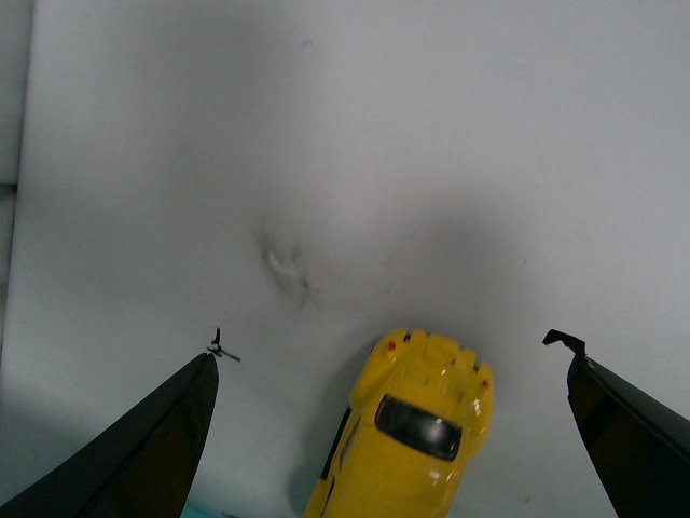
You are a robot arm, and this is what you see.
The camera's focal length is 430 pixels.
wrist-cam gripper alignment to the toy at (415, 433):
right by 1.2 cm / down by 3.5 cm
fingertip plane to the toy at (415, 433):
0.6 cm
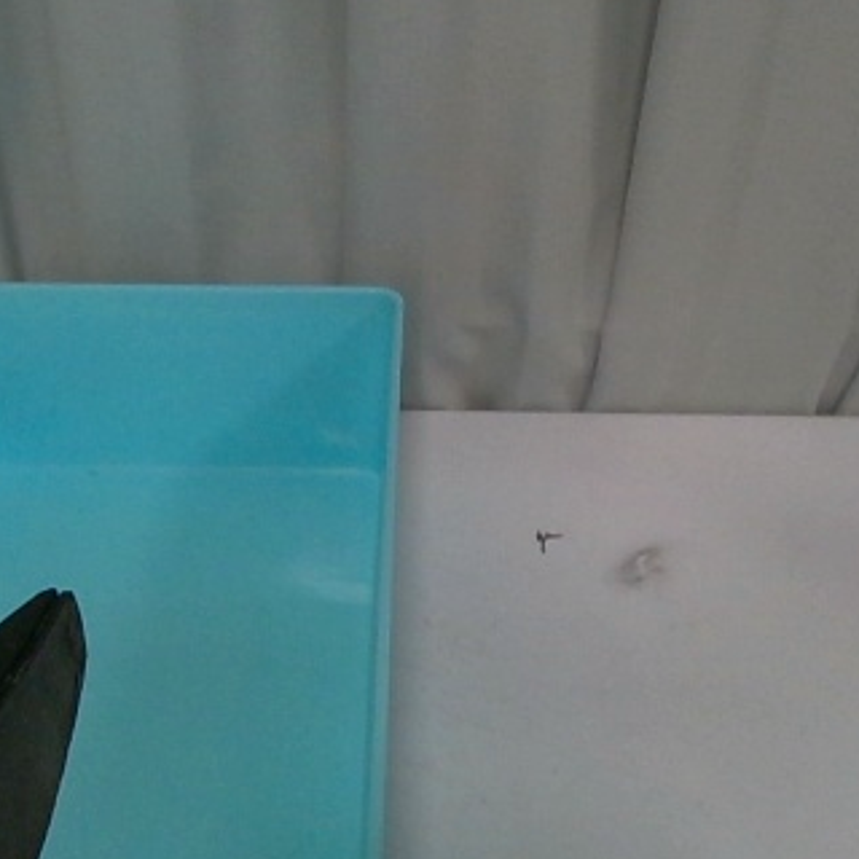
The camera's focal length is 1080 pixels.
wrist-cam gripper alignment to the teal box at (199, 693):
left by 8.7 cm / down by 25.2 cm
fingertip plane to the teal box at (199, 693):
22.6 cm
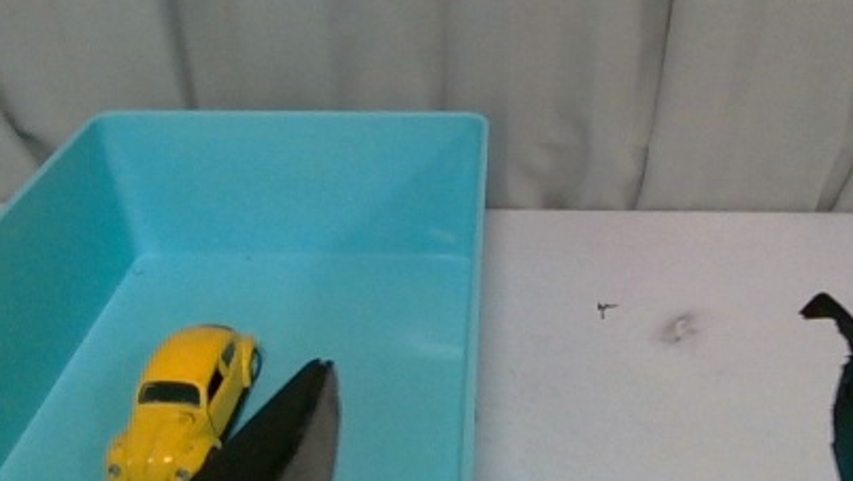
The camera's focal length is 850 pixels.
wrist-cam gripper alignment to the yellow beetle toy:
left by 14.9 cm / down by 21.0 cm
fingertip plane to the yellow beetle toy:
20.6 cm
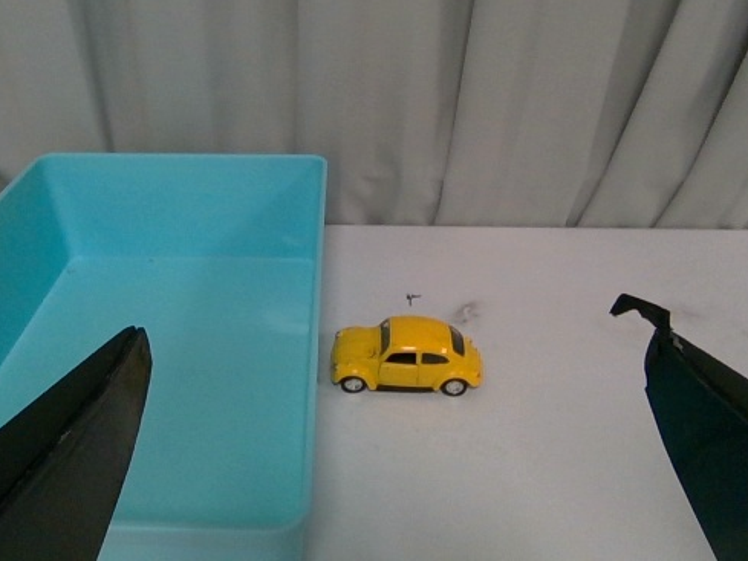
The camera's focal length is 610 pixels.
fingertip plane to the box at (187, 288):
33.4 cm
